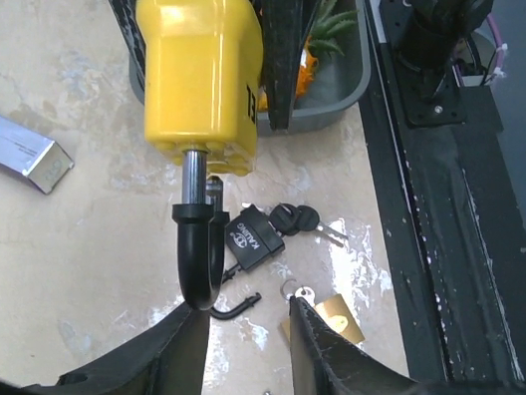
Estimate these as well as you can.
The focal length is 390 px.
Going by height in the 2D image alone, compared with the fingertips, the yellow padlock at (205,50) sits higher.
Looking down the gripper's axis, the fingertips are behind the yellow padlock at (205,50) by 1.3 centimetres.
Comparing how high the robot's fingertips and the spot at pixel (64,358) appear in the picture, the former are higher.
